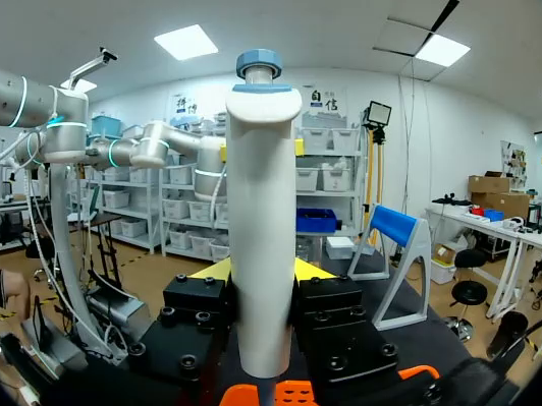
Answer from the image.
Which of the surface at (331, 41) or the surface at (348, 186) is the shorter distance from the camera? Answer in a sentence.
=> Comparing the surface at (331, 41) and the surface at (348, 186), the smaller distance from the camera belongs to the surface at (331, 41).
Which of the surface at (221, 40) or the surface at (170, 253) is the shorter distance from the camera? Answer in a sentence.
=> Comparing the surface at (221, 40) and the surface at (170, 253), the smaller distance from the camera belongs to the surface at (221, 40).
Which of the surface at (310, 215) or the surface at (383, 138) is the shorter distance from the camera? Answer in a sentence.
=> Comparing the surface at (310, 215) and the surface at (383, 138), the smaller distance from the camera belongs to the surface at (383, 138).
What depth does the camera see the surface at (416, 71) at (metres)? Answer in a sentence.
=> From where the picture was taken, the surface at (416, 71) is about 2.10 m away.
need distance the surface at (331, 41) to the surface at (310, 215)
Use metres. Answer in a sentence.
=> As the crow flies, the surface at (331, 41) to the surface at (310, 215) is 2.07 m.
Compute the norm of the vector from the surface at (348, 186) to the surface at (416, 71). Use metres. Answer in a sentence.
=> Measured in 3D, the distance from the surface at (348, 186) to the surface at (416, 71) is 2.01 m.
